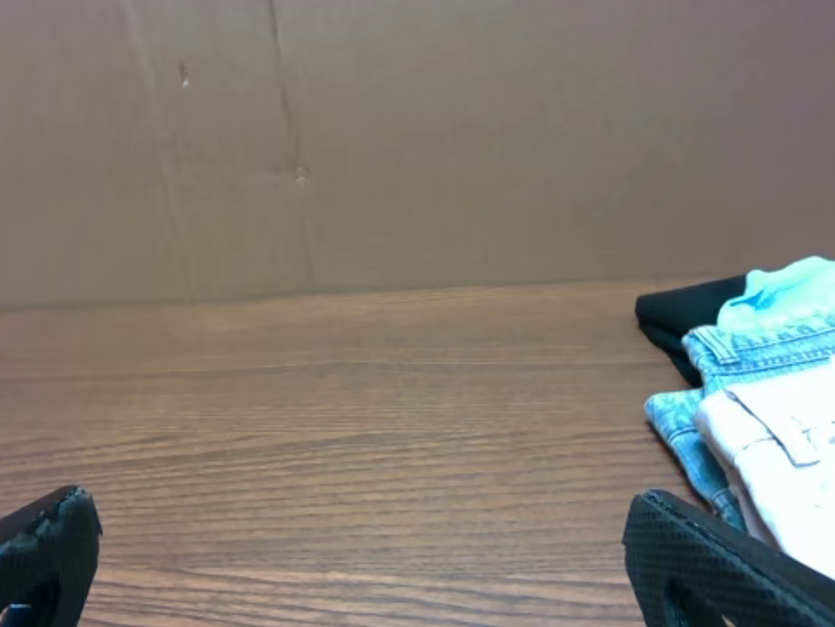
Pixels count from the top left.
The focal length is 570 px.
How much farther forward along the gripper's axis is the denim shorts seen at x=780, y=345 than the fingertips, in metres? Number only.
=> 0.253
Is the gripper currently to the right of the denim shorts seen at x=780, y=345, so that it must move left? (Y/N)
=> N
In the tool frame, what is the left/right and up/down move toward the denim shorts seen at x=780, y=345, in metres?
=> right 0.272 / down 0.101
